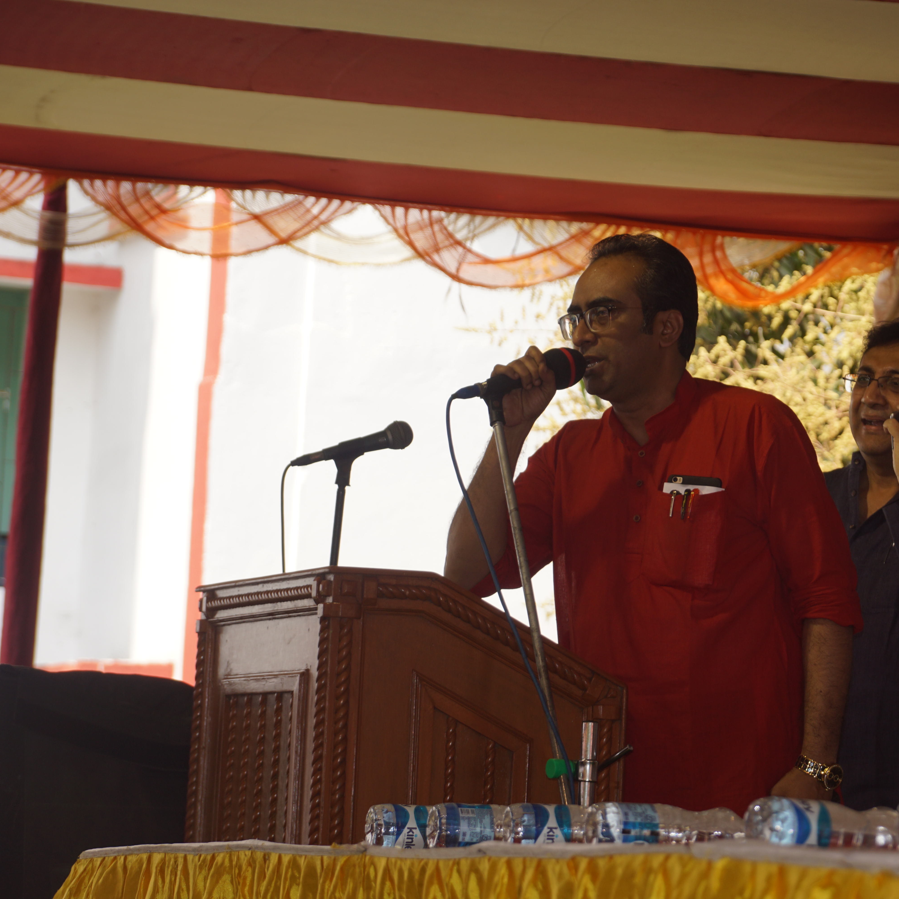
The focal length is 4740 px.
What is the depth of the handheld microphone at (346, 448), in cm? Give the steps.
Edges: (290, 465), (407, 423)
True span across the view: about 20.0 cm
Span in the image = sqrt((407 - 290)^2 + (465 - 423)^2) = 124 px
Depth = focal length * true span / span in the image = 4740 * 20.0 / 124 = 764.5 cm
